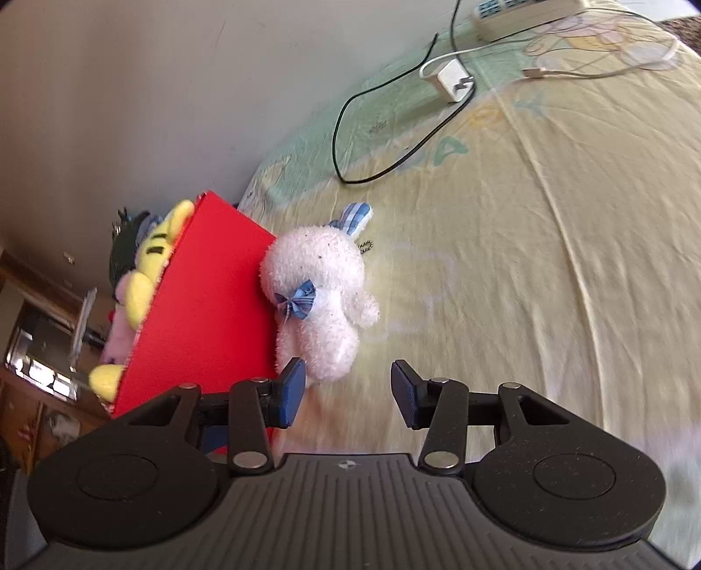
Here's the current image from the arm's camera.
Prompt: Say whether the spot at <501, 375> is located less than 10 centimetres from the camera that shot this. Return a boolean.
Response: false

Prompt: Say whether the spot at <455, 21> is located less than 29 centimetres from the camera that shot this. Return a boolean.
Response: false

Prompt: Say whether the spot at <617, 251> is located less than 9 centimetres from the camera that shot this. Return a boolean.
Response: false

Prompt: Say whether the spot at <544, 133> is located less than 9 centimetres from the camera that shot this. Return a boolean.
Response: false

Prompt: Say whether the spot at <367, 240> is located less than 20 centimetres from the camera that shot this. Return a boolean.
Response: false

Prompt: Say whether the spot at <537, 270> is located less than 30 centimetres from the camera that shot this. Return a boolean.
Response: true

